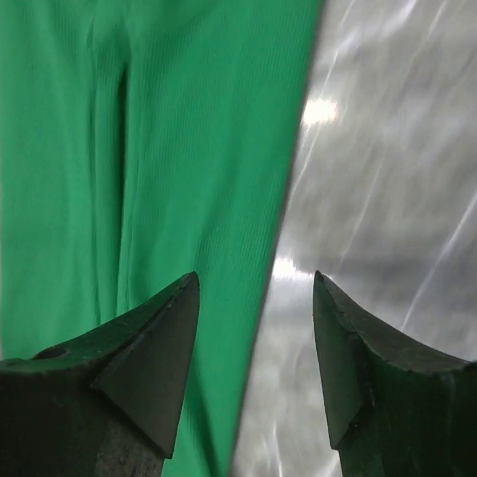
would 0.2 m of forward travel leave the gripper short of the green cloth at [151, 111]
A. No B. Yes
A

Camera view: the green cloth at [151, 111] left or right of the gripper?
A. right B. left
B

